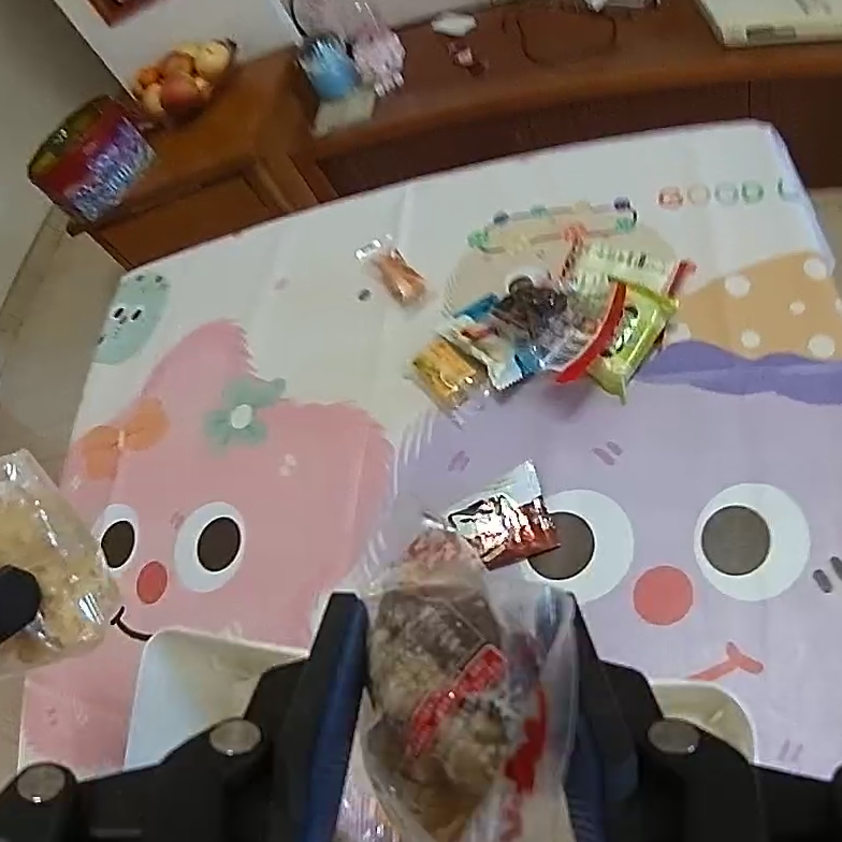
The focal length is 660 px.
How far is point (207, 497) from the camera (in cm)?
46.9
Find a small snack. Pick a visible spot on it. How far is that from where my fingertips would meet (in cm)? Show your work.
Where the fingertips would meet: at (455, 621), depth ~ 12.9 cm
Small snack: at (504, 523), depth ~ 37.4 cm
Ahead = object depth - fingertip depth = 37.4 - 12.9 = 24.5 cm
Right of the fingertips ~ 3.0 cm
Down from the fingertips ~ 1.1 cm
Total distance = sqrt(ahead**2 + right**2 + down**2) = sqrt(24.5**2 + 3.0**2 + 1.1**2) = 24.7 cm
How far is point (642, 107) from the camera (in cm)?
102.9
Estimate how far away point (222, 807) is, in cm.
6.7
